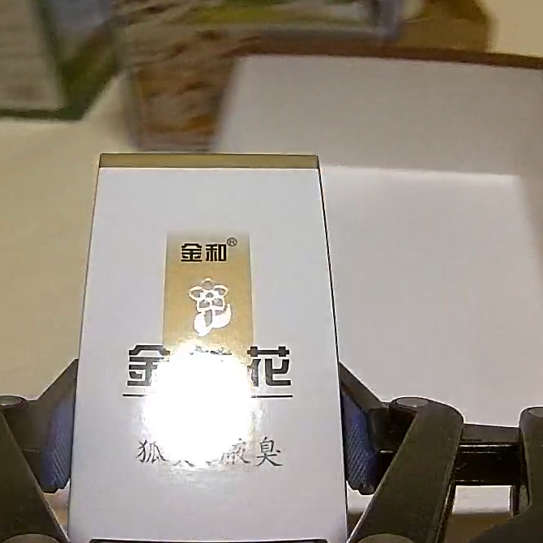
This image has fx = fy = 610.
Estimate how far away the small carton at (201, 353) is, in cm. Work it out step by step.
Real size ≈ 5.1 cm
Opposite edges: (80, 353), (336, 355)
Apparent size = √((336 - 80)² + (355 - 353)²) = 256 px
Depth = focal length × real size / apparent size = 610 × 5.1 / 256 = 12.2 cm
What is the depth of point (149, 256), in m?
0.13
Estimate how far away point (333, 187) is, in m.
0.49
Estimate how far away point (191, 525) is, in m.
0.10
